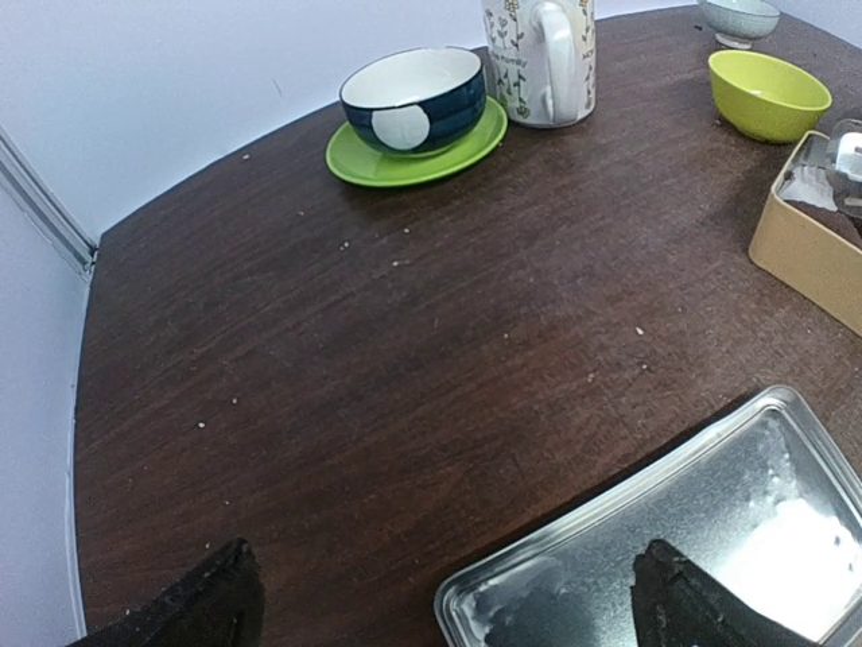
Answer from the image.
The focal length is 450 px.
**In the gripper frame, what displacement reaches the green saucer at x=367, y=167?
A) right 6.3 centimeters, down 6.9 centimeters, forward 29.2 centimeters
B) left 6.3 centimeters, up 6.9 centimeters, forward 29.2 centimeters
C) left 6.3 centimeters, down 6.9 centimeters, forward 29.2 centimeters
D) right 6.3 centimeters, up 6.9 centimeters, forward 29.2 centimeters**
B

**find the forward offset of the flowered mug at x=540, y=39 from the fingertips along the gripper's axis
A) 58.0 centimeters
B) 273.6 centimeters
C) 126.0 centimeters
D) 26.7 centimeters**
D

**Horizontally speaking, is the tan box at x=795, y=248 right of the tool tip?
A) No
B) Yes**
B

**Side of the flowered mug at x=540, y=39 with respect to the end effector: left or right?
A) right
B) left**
A

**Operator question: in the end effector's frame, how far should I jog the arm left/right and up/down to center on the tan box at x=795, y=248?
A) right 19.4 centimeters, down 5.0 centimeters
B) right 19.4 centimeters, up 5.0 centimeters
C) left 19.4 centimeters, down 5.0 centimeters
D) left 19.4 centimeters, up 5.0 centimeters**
B

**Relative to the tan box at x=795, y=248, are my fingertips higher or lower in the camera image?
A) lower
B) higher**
A

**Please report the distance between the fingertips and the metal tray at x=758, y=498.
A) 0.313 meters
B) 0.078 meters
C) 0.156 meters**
C

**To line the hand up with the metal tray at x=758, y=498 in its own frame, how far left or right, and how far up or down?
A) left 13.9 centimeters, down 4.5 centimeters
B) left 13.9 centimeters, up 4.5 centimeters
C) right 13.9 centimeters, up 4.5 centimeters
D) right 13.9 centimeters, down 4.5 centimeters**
D

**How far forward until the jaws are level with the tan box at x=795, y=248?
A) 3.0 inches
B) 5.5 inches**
B

